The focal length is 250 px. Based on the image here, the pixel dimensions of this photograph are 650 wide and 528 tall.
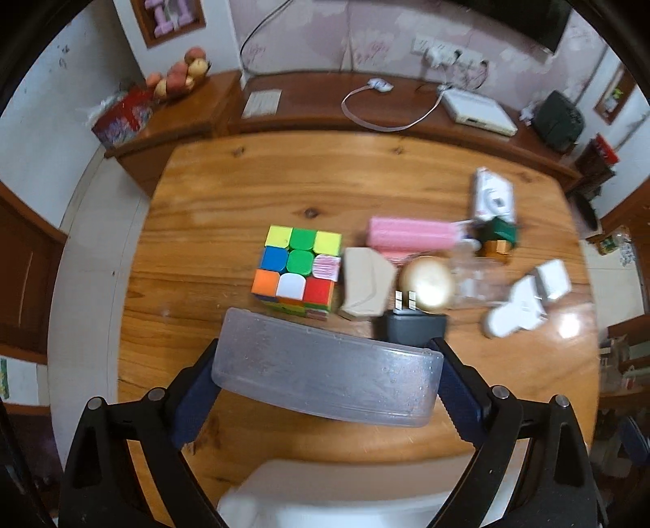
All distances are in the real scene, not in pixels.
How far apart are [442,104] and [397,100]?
20.3 cm

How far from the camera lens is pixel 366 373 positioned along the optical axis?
8.7cm

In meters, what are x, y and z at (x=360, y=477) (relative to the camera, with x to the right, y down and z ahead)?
(0.030, 0.179, 0.161)

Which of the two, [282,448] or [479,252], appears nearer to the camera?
[282,448]

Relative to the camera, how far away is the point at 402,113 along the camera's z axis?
727 millimetres

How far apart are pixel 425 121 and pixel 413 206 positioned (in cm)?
70.4

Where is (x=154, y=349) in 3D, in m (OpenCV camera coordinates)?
(-0.169, 0.078, 0.197)

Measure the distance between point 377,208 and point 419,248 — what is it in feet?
0.23

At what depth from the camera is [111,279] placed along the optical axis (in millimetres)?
903

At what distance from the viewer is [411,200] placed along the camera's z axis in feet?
0.84

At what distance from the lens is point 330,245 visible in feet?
0.58

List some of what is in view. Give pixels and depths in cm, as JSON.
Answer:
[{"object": "beige wedge-shaped case", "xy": [366, 288], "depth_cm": 19.6}, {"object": "puzzle cube", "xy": [299, 270], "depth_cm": 16.9}, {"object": "black plug adapter", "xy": [412, 327], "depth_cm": 18.5}, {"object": "translucent plastic box", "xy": [329, 378], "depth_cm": 8.6}, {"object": "gold compact", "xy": [429, 286], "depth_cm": 20.4}]

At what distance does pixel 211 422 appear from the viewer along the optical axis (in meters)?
0.18

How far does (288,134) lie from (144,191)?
3.036 feet

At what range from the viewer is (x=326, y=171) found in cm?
26.7

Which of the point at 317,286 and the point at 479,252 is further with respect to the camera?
the point at 479,252

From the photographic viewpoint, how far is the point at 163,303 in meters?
0.21

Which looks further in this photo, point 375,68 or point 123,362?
point 375,68
